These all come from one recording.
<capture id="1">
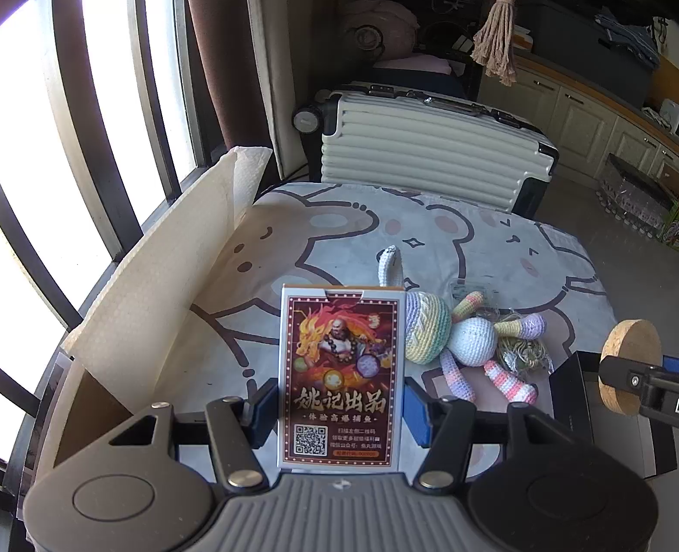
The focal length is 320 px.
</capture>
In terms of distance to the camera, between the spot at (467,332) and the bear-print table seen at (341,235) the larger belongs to the bear-print table seen at (341,235).
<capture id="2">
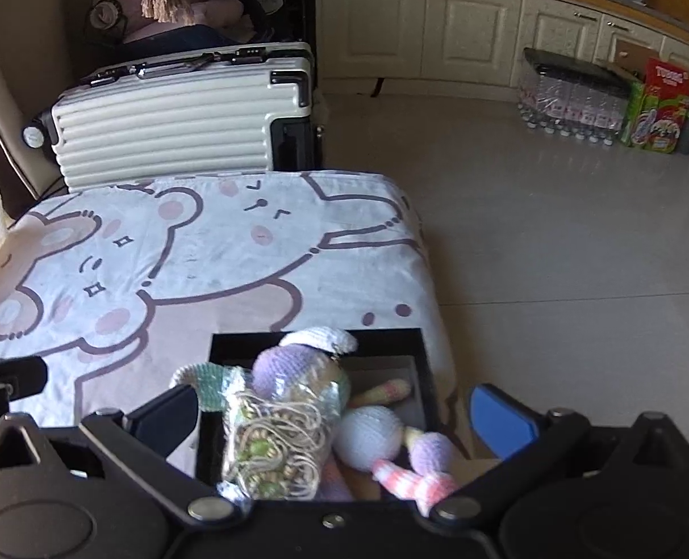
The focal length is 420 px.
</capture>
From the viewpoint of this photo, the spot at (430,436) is 280 mm away.
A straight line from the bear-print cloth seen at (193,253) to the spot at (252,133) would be 220 mm long.
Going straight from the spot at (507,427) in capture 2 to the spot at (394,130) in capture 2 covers 1173 mm.
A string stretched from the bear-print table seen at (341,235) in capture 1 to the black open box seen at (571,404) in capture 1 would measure 438 mm.
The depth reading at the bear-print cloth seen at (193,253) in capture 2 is 534 mm.
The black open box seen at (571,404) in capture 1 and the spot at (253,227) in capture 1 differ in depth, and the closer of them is the black open box seen at (571,404) in capture 1.
